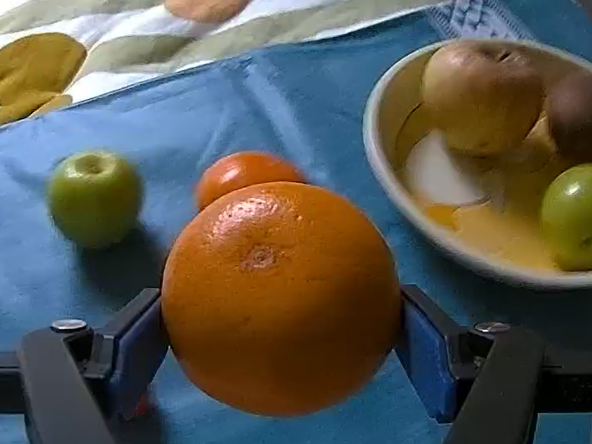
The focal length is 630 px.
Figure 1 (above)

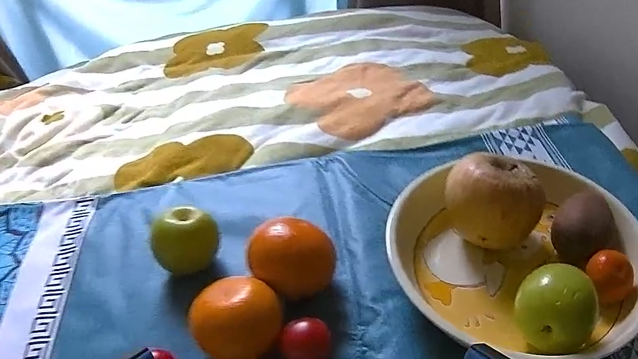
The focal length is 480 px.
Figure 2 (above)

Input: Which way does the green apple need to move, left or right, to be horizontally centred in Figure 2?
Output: left
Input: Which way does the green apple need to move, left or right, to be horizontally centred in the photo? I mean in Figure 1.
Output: right
